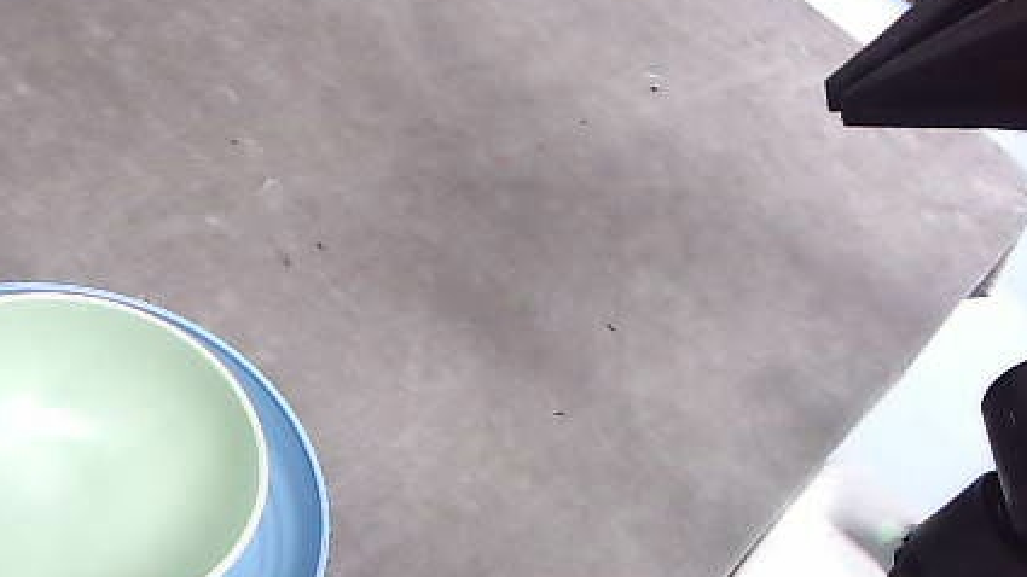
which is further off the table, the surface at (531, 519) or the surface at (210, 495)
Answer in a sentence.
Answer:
It's the surface at (210, 495).
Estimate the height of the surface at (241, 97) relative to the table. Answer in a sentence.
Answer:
Its height is 0.0 inches.
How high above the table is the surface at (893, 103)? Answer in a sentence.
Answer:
Its height is 9.3 inches.
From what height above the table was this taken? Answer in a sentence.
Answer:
The camera is at 14.6 inches.
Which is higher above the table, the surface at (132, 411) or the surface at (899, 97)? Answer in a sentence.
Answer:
It's the surface at (899, 97).
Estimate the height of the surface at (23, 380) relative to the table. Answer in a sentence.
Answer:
It's 0.7 inches up.
